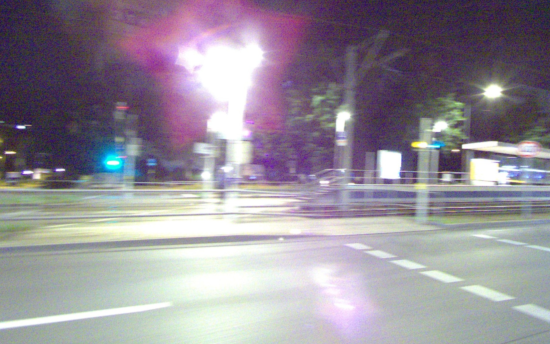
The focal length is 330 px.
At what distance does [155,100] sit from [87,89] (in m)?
6.40

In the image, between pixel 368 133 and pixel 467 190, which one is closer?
pixel 467 190

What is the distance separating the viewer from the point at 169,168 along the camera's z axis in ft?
145

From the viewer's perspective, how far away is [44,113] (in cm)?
3655

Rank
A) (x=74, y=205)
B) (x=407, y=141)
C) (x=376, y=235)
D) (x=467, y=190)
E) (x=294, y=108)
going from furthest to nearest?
(x=407, y=141) > (x=294, y=108) > (x=467, y=190) > (x=74, y=205) > (x=376, y=235)

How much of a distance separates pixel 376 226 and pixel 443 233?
165cm

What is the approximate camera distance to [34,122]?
3611 centimetres

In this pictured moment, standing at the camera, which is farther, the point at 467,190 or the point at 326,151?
the point at 326,151

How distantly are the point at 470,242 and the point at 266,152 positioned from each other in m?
31.3

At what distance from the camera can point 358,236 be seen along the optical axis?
7632 millimetres

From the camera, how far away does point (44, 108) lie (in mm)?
36753

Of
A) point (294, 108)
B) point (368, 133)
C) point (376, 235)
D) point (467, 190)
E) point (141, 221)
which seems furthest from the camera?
point (368, 133)

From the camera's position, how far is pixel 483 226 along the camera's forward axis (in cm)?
960

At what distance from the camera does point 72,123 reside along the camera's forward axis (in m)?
37.2

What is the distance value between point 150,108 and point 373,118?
29.2 m

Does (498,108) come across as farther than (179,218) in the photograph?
Yes

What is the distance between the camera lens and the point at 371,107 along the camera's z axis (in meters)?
48.7

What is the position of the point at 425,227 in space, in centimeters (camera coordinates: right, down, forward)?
(415, 146, 903)

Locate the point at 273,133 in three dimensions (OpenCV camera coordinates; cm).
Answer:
(-15, -415, 3679)

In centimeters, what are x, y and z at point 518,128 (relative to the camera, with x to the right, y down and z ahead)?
(3530, -598, 4726)

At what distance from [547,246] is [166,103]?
34.2m

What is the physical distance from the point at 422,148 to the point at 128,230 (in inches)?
335

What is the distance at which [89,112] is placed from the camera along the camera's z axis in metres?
31.3
